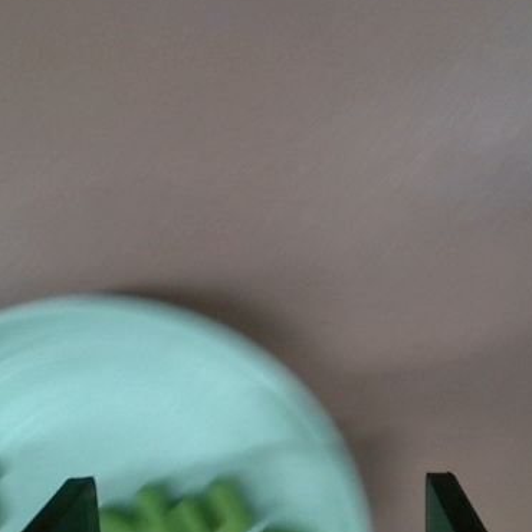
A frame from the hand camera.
Input: To center the pale green round plate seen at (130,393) on the gripper's axis, what sideways and vertical motion is required? Roughly is fine. Say it as you would aloud.
Output: left fifty-eight millimetres, up seven millimetres
Input: Where along the depth axis is the pale green round plate, counting from the camera? Roughly is fine. Say it as you would aloud.
Output: two hundred twenty-four millimetres
